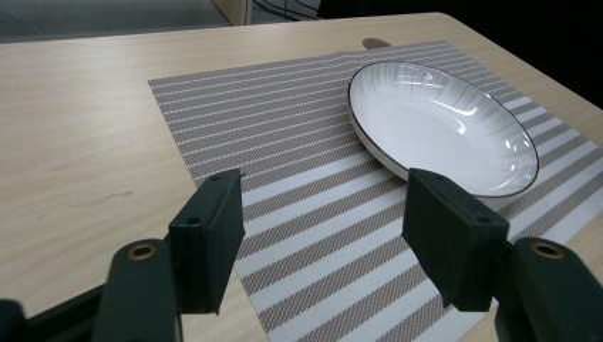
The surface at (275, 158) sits 256 mm from the camera.
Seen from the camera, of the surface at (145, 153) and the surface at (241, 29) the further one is the surface at (241, 29).
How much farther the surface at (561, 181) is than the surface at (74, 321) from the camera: 256 mm.
